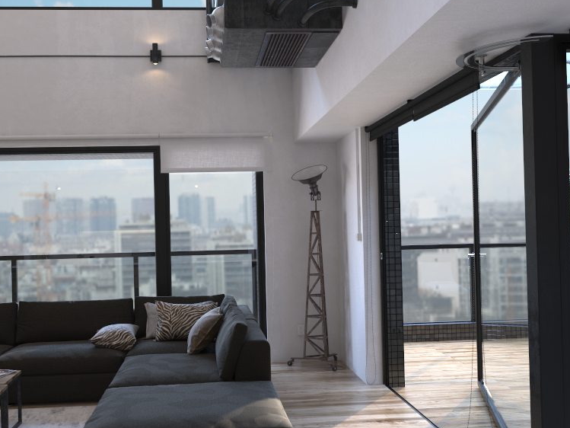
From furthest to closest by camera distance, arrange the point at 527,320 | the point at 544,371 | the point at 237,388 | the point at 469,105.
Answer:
the point at 469,105 > the point at 237,388 > the point at 527,320 > the point at 544,371

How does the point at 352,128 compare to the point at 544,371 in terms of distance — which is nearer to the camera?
the point at 544,371

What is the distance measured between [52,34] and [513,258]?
456 centimetres

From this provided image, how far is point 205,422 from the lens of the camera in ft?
10.2

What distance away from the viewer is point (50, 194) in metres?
6.15

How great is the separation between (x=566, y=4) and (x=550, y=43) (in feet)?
1.25

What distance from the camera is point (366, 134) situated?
5433 millimetres

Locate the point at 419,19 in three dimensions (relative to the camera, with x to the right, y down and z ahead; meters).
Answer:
(0.54, -0.78, 2.73)

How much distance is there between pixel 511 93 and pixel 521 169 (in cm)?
49

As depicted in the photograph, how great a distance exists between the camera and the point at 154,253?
20.5 ft

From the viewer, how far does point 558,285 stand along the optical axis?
286 centimetres

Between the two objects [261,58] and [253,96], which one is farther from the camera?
[253,96]

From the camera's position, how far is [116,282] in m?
6.21

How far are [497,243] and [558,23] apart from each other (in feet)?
5.72

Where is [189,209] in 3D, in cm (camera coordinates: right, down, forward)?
(-90, -5, 631)

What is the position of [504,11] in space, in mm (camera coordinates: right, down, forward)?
(817, -754, 2567)

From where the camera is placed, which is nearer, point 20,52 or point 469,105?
point 20,52

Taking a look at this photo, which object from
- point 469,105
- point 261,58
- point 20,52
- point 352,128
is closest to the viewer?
point 261,58

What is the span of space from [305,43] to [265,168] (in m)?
2.03

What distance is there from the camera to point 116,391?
376cm

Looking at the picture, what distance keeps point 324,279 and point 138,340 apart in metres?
1.84

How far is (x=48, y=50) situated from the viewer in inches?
240

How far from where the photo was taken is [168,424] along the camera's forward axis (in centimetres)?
309
